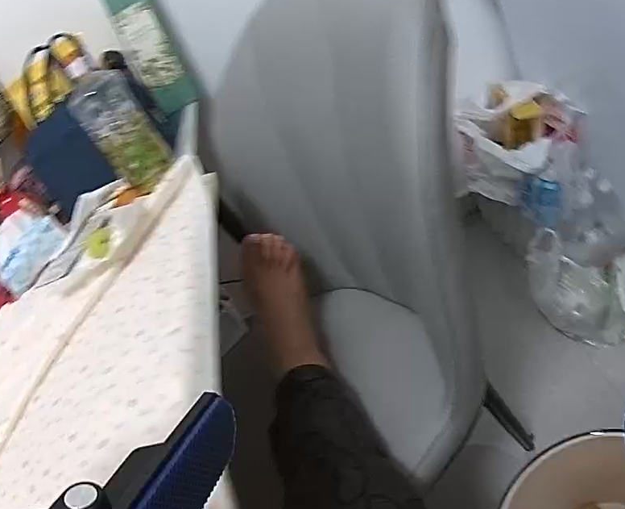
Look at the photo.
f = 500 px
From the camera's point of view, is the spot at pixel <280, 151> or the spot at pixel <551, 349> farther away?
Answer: the spot at pixel <551, 349>
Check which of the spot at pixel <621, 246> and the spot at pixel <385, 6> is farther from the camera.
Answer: the spot at pixel <621, 246>
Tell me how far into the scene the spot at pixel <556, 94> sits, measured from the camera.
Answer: 1015 mm
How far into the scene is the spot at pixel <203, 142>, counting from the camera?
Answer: 864 mm
